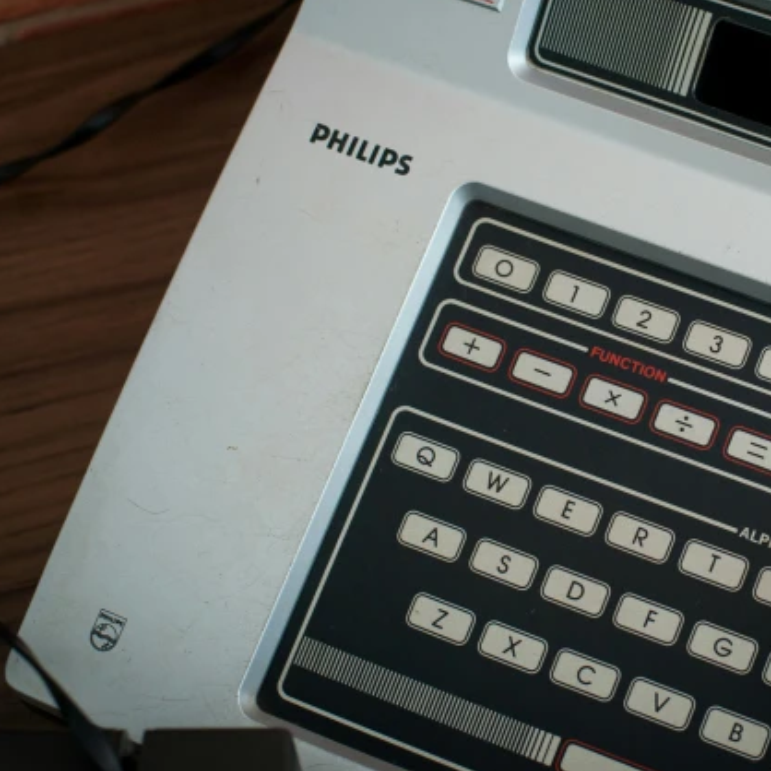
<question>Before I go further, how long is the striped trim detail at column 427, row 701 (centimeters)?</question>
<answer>8.3</answer>
